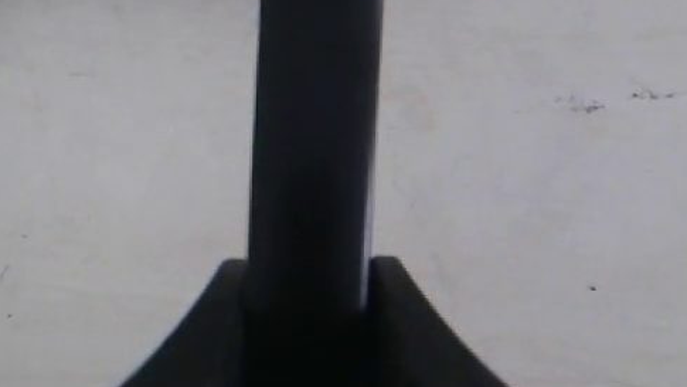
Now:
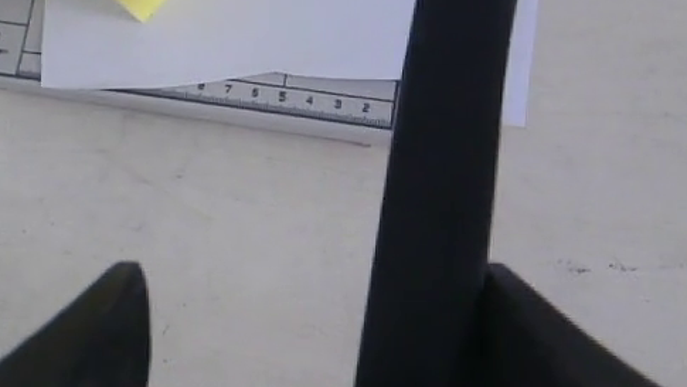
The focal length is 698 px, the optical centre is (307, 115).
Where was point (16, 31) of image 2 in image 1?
out of view
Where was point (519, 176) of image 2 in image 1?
out of view
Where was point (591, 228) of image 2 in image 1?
[602, 45]
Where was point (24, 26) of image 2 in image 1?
out of view
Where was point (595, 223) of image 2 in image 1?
[608, 35]
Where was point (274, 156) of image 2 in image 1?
[121, 3]
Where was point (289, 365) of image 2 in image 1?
[186, 297]
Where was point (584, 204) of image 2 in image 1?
[589, 10]
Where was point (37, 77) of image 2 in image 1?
out of view
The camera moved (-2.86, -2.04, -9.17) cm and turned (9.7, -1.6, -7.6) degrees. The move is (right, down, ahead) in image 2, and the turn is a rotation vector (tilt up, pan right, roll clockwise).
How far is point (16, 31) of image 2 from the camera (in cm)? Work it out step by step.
Same point in image 1: out of view, so can't triangulate
Estimated depth ≈ 26.4 cm
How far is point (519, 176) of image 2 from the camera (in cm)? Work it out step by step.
Same point in image 1: out of view, so can't triangulate
Estimated depth ≈ 27.0 cm
